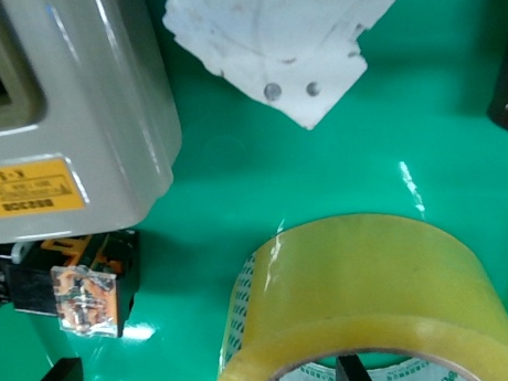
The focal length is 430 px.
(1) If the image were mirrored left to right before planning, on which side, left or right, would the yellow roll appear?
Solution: Left
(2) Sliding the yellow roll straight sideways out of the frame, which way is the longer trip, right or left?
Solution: Left
